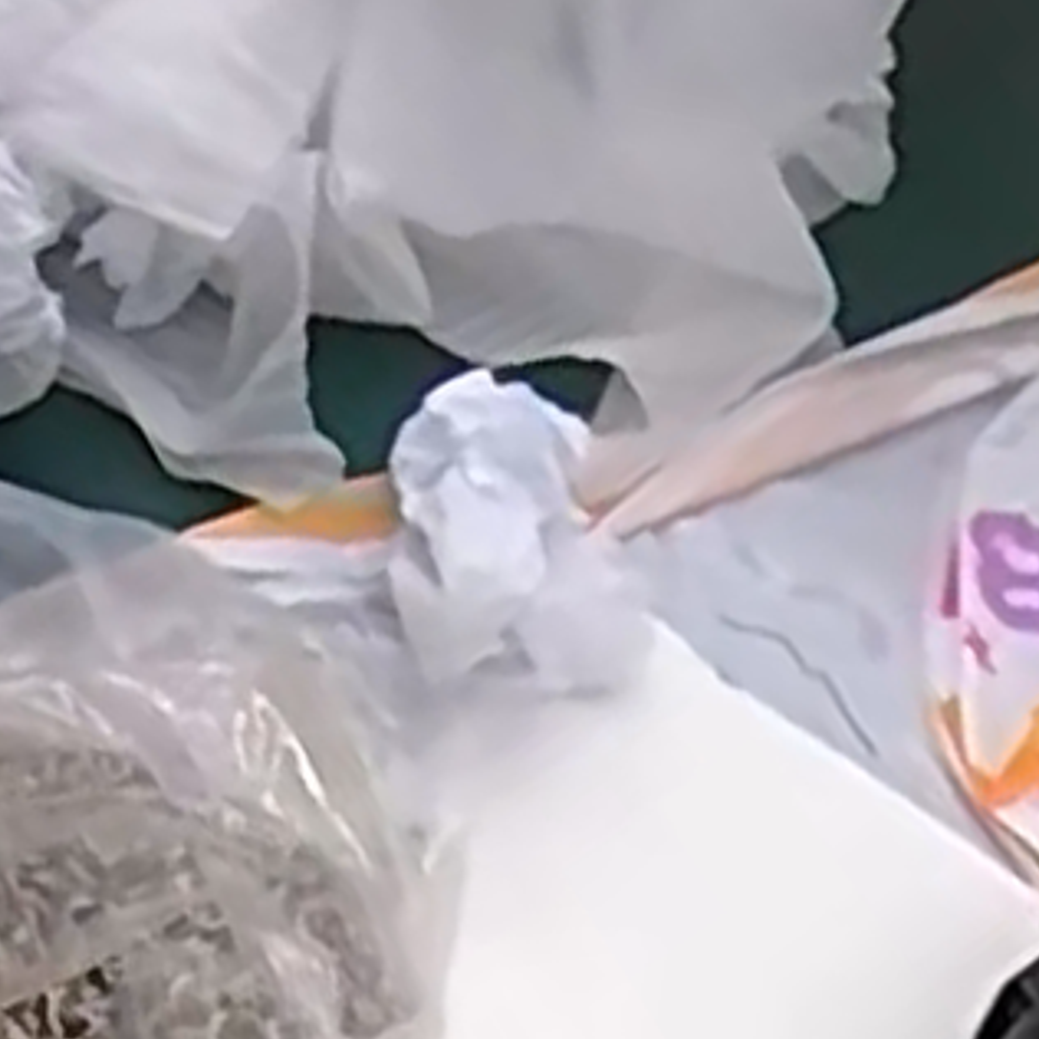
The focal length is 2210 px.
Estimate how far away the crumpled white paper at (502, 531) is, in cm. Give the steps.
Edge pixels: (478, 369), (478, 672)
True span ≈ 8.2 cm
Apparent span = 672 - 369 = 303 px
Depth = focal length * true span / apparent span = 2210 * 8.2 / 303 = 59.8 cm
